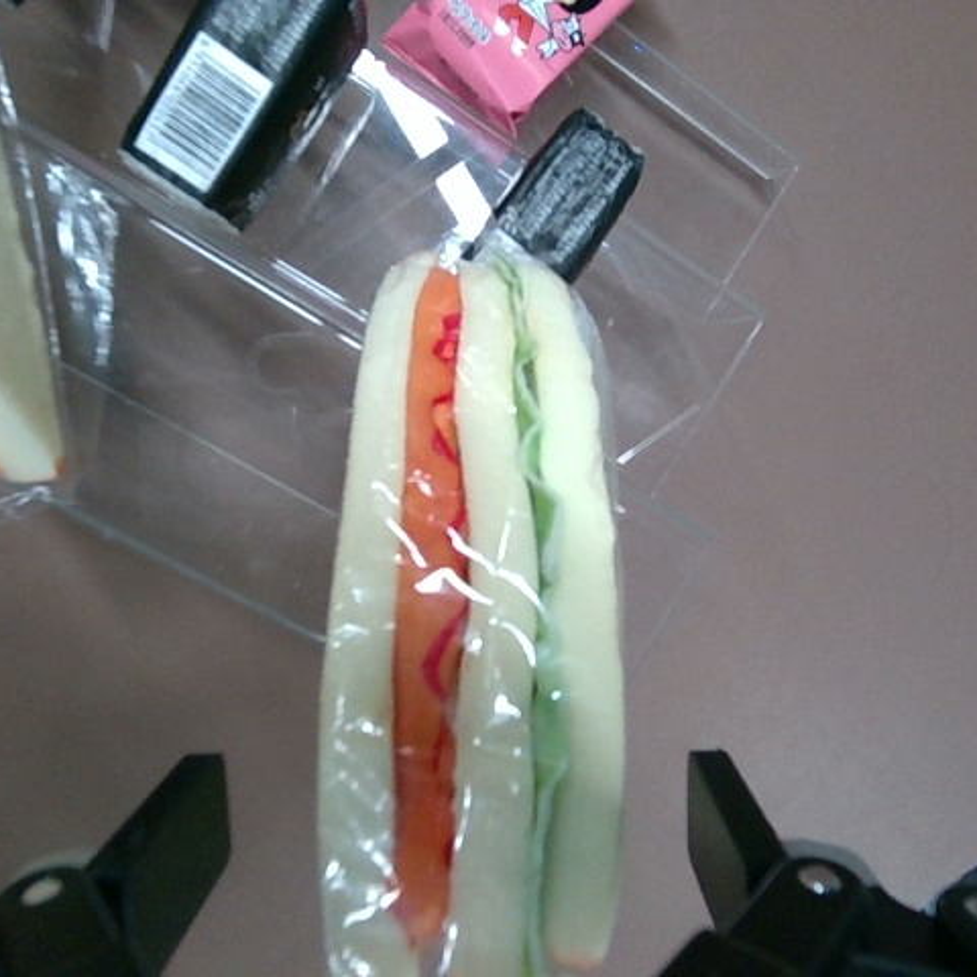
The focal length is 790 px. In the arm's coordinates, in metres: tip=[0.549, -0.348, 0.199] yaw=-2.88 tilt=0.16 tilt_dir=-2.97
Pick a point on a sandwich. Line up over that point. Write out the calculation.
Sandwich: at (475, 674)
Going straight down, the gripper lands at: (464, 758)
Error right in the image: about 0.001 m
Error up in the image: about 0.027 m
Image right, in the arm's axes = (cos(yaw), sin(yaw)) = (cos(-2.88), sin(-2.88)) = (-0.966, -0.259)
Image up, in the arm's axes = (-sin(yaw), cos(yaw)) = (0.259, -0.966)
Move = error right * image right + error up * image up = 0.001 * (-0.966, -0.259) + 0.027 * (0.259, -0.966) = (0.006, -0.026) m
New position = tip + move = (0.549, -0.348) + (0.006, -0.026) = (0.555, -0.374) m
Distance to move = sqrt(0.006^2 + (-0.026)^2) = 0.027 m
Lined up already (within 0.02 m)? 0.027 >= 0.02, so no
